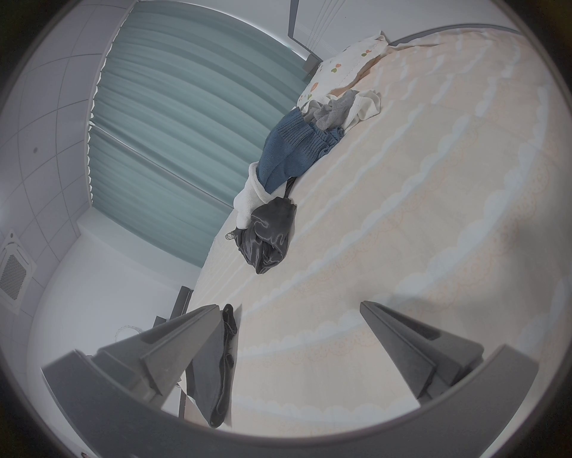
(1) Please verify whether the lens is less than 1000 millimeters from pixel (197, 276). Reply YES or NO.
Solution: NO
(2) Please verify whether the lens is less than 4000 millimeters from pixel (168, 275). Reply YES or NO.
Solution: YES
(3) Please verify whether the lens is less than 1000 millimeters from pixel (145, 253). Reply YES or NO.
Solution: NO
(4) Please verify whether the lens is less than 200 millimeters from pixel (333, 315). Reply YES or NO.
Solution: YES
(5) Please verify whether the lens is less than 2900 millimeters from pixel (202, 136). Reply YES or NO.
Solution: YES
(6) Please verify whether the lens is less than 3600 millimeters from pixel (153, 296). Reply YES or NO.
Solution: YES
